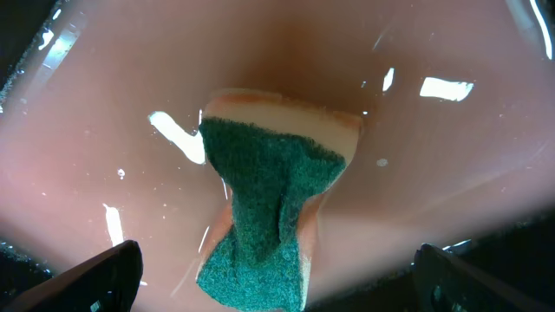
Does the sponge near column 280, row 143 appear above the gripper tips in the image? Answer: Yes
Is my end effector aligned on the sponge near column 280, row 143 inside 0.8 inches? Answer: No
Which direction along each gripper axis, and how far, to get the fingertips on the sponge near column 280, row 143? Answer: Right by 0.1 inches, up by 1.5 inches and forward by 0.3 inches
